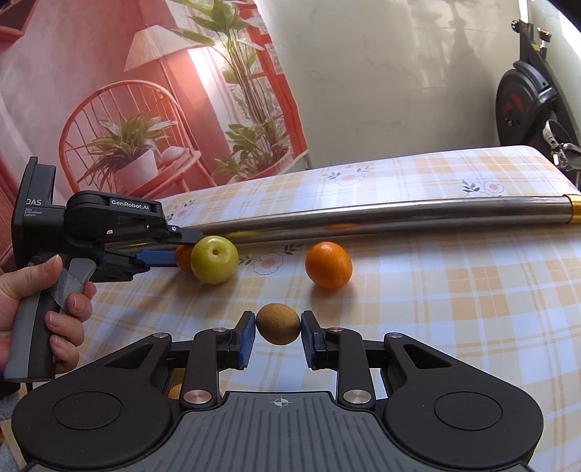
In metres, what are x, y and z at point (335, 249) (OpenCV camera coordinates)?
(0.044, -0.003, 0.207)

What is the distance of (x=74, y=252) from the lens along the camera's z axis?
0.175 meters

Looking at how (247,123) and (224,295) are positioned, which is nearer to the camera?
(224,295)

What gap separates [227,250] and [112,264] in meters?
0.123

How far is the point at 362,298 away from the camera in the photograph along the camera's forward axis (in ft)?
0.664

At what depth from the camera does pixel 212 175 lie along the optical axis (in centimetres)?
89.9

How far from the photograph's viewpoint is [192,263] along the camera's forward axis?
253mm

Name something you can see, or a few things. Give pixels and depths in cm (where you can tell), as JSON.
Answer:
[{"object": "brown kiwi", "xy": [278, 324], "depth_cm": 13.1}, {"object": "printed backdrop", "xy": [145, 108], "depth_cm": 65.0}, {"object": "exercise bike", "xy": [526, 101]}, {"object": "green apple", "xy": [214, 259], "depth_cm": 24.4}, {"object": "long metal tube", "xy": [363, 217], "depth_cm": 23.5}]

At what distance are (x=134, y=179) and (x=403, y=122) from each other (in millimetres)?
1173

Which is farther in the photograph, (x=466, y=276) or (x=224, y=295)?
(x=224, y=295)

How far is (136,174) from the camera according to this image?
706 millimetres

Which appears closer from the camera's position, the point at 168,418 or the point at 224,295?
the point at 168,418

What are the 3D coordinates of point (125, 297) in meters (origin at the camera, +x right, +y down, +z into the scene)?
(-0.198, 0.056, 0.308)

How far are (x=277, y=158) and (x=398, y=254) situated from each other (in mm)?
930

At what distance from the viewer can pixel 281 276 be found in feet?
0.822

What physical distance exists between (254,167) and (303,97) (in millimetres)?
469

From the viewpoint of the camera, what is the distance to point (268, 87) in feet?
3.013

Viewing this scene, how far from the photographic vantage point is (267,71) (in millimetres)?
886
